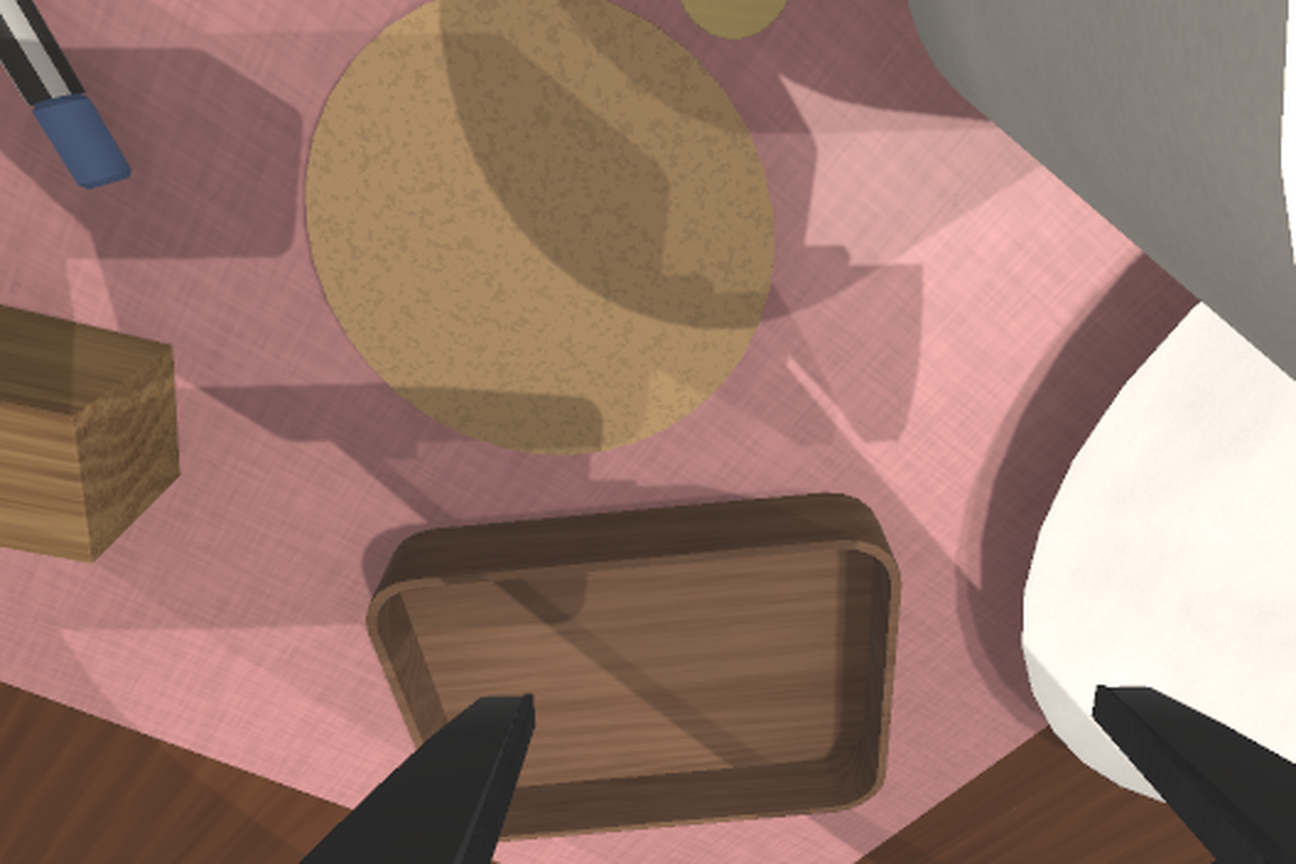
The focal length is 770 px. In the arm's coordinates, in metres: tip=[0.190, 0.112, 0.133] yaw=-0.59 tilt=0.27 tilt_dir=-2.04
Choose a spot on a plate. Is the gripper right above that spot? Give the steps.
Plate: pixel (1257, 578)
Going straight down, the gripper lands at: (758, 460)
Offset right in the image ≈ 0.127 m
Offset up in the image ≈ -0.037 m
Image right, in the arm's axes = (cos(yaw), sin(yaw)) = (cos(-0.59), sin(-0.59)) = (0.831, -0.556)
Image up, in the arm's axes = (-sin(yaw), cos(yaw)) = (0.556, 0.831)
Move = offset right * image right + offset up * image up = 0.127 * (0.831, -0.556) + (-0.037) * (0.556, 0.831) = (0.085, -0.101) m
New position = tip + move = (0.190, 0.112) + (0.085, -0.101) = (0.275, 0.011) m
Length of the move = sqrt(0.085^2 + (-0.101)^2) = 0.132 m
Lined up (within 0.02 m)? 0.132 >= 0.02, so no
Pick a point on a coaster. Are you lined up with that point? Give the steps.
Coaster: pixel (541, 219)
Going straight down, the gripper lands at: (758, 460)
Offset right in the image ≈ -0.043 m
Offset up in the image ≈ 0.055 m
Image right, in the arm's axes = (cos(yaw), sin(yaw)) = (cos(-0.59), sin(-0.59)) = (0.831, -0.556)
Image up, in the arm's axes = (-sin(yaw), cos(yaw)) = (0.556, 0.831)
Move = offset right * image right + offset up * image up = -0.043 * (0.831, -0.556) + 0.055 * (0.556, 0.831) = (-0.005, 0.070) m
New position = tip + move = (0.190, 0.112) + (-0.005, 0.070) = (0.185, 0.182) m
Length of the move = sqrt((-0.005)^2 + 0.070^2) = 0.070 m
Lined up (within 0.02 m)? 0.070 >= 0.02, so no
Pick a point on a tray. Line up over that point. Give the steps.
Tray: pixel (659, 656)
Going straight down, the gripper lands at: (758, 460)
Offset right in the image ≈ -0.024 m
Offset up in the image ≈ -0.057 m
Image right, in the arm's axes = (cos(yaw), sin(yaw)) = (cos(-0.59), sin(-0.59)) = (0.831, -0.556)
Image up, in the arm's axes = (-sin(yaw), cos(yaw)) = (0.556, 0.831)
Move = offset right * image right + offset up * image up = -0.024 * (0.831, -0.556) + (-0.057) * (0.556, 0.831) = (-0.052, -0.034) m
New position = tip + move = (0.190, 0.112) + (-0.052, -0.034) = (0.138, 0.078) m
Length of the move = sqrt((-0.052)^2 + (-0.034)^2) = 0.062 m
Lined up already (within 0.02 m)? 0.062 >= 0.02, so no
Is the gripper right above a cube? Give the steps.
Cube: pixel (38, 433)
Going straight down, the gripper lands at: (758, 460)
Offset right in the image ≈ -0.126 m
Offset up in the image ≈ 0.028 m
Image right, in the arm's axes = (cos(yaw), sin(yaw)) = (cos(-0.59), sin(-0.59)) = (0.831, -0.556)
Image up, in the arm's axes = (-sin(yaw), cos(yaw)) = (0.556, 0.831)
Move = offset right * image right + offset up * image up = -0.126 * (0.831, -0.556) + 0.028 * (0.556, 0.831) = (-0.089, 0.093) m
New position = tip + move = (0.190, 0.112) + (-0.089, 0.093) = (0.101, 0.205) m
Length of the move = sqrt((-0.089)^2 + 0.093^2) = 0.129 m
Lined up (within 0.02 m)? 0.129 >= 0.02, so no
